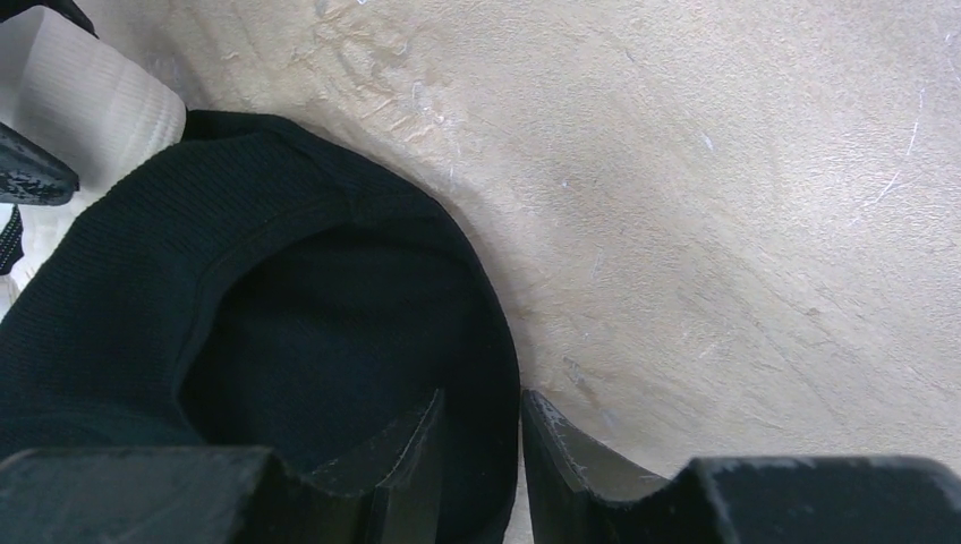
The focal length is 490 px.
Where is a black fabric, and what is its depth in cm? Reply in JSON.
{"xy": [255, 305], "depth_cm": 15.9}
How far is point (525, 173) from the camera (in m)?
0.144
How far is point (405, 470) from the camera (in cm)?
7.9
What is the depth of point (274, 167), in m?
0.144
